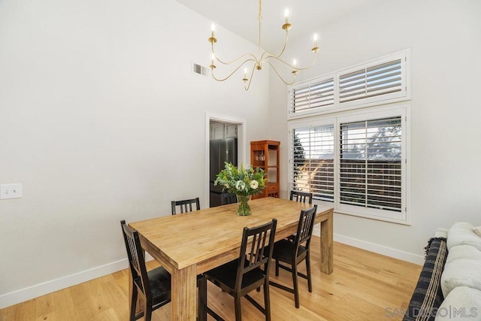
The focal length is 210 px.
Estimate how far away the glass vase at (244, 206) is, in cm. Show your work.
Edges: (244, 195), (244, 216)
Real size: about 23.0 cm
Size in pixels = 216 - 195 = 21 px
Distance = focal length * real size / size in pixels = 210 * 23.0 / 21 = 230.0 cm
